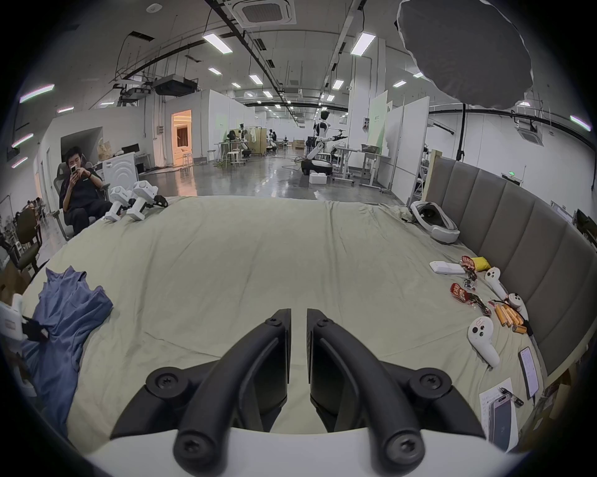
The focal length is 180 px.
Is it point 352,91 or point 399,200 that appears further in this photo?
point 352,91

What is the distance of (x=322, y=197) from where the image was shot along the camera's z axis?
264.1cm

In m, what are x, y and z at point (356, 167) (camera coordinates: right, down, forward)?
(1.710, -2.131, 4.804)

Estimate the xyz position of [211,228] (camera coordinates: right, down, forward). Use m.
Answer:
(-0.301, -0.037, 0.569)

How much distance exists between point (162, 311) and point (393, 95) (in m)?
7.993

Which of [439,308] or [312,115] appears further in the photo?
[312,115]

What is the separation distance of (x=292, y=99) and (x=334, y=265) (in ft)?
25.155

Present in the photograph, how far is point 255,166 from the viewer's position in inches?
187.64

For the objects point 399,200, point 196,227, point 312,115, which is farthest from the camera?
point 312,115

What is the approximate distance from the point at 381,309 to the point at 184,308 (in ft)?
1.309

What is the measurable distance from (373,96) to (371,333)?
6.483m

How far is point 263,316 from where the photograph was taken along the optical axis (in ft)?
0.985

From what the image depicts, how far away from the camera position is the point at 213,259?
426 mm

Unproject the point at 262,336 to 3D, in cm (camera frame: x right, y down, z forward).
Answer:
(-1.7, 4.7, 7.6)

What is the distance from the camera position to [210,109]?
16.042 ft

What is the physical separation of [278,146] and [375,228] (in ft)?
21.655

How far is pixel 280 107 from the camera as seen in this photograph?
5.571 metres

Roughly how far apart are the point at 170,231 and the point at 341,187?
10.271 feet

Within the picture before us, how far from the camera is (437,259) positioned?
0.476 m

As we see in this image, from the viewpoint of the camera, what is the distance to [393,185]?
2945 mm

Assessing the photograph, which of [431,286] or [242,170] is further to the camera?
[242,170]

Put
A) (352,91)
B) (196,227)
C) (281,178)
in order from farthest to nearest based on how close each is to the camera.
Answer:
(352,91) > (281,178) > (196,227)

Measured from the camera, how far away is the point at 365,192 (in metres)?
3.085
